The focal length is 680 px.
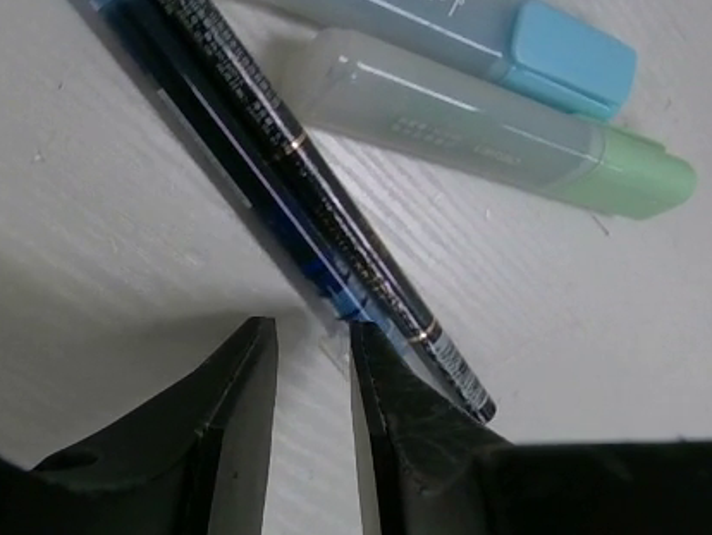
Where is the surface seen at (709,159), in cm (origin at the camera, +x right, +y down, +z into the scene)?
(11.5, -3.5, 22.0)

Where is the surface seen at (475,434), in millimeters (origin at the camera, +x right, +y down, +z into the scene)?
(15, 21, 84)

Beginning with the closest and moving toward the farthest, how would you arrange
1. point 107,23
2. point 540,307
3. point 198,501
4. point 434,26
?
point 198,501, point 107,23, point 434,26, point 540,307

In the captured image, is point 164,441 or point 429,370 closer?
point 164,441

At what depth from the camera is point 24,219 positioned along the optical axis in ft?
0.404

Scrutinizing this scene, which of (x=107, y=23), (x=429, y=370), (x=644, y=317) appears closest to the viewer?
(x=107, y=23)

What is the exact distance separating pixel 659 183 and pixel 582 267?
0.033m

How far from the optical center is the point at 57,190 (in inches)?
4.92

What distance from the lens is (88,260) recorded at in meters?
0.130

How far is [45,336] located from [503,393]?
0.403ft

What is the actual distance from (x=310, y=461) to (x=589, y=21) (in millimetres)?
138

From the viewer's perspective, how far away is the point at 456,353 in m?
0.173

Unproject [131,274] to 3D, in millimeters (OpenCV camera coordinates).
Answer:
(-45, 1, 135)

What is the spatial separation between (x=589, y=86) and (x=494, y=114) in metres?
0.034

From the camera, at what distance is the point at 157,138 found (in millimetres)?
133

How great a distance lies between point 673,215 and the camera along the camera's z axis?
216 mm

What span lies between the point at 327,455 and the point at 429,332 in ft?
0.129

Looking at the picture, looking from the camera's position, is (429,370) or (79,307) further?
(429,370)

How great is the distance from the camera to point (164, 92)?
126mm

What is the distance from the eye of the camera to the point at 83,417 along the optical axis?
135 mm

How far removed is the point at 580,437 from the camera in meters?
0.213

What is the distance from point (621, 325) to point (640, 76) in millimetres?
76

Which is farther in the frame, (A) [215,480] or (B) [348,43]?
(B) [348,43]
